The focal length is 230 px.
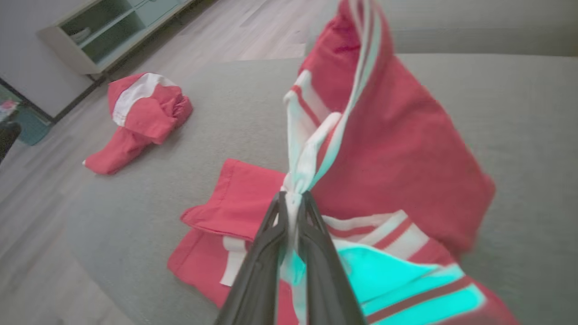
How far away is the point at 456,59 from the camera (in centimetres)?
30.8

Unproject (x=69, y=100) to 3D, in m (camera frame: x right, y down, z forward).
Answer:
(-1.827, -0.523, 1.839)

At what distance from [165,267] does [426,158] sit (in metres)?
0.28

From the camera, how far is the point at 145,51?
6.869 ft

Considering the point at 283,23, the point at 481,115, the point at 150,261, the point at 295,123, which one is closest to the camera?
the point at 295,123

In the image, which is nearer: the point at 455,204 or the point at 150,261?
the point at 455,204

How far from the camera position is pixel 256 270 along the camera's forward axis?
64 millimetres

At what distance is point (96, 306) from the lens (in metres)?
0.69

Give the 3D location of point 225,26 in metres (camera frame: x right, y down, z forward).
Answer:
(-0.506, -1.087, 1.859)

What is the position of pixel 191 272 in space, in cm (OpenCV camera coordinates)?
(-10.3, 11.5, 22.6)

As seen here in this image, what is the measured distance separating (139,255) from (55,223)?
1.25 meters

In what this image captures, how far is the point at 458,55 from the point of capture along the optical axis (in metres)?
0.32

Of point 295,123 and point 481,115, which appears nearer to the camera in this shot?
point 295,123

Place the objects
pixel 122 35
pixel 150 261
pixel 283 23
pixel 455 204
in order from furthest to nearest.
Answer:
1. pixel 122 35
2. pixel 283 23
3. pixel 150 261
4. pixel 455 204

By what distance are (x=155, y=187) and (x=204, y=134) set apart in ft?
0.35

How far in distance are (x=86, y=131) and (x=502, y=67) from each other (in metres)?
2.12

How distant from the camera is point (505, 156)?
195mm

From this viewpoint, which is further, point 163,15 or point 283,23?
point 163,15

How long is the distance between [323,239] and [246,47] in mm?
1620

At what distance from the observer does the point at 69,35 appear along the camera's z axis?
5.181 feet

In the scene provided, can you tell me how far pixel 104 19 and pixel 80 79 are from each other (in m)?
0.55

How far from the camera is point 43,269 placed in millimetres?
885

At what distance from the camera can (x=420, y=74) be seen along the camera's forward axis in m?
0.30
